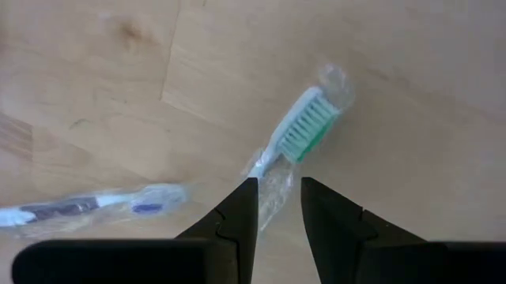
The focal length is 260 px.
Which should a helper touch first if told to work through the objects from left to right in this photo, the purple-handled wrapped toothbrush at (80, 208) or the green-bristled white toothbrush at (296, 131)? the purple-handled wrapped toothbrush
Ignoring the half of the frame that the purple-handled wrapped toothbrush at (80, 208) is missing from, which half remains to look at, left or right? left
